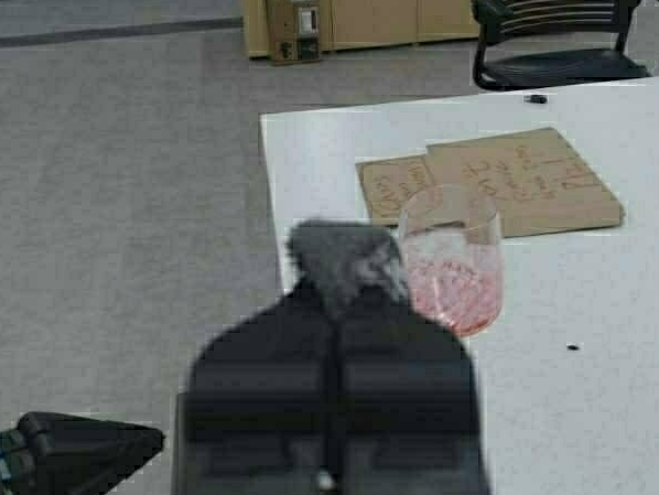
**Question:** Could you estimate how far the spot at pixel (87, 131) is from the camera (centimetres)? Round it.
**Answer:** About 323 centimetres.

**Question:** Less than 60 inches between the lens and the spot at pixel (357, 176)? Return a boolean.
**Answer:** True

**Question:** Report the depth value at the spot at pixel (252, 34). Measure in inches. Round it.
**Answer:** Approximately 151 inches.

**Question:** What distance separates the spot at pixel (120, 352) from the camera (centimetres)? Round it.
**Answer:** About 195 centimetres.

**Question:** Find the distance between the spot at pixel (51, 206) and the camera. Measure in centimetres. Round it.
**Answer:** Maybe 266 centimetres.

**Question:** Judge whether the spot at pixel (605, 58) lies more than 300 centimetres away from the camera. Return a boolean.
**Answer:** False

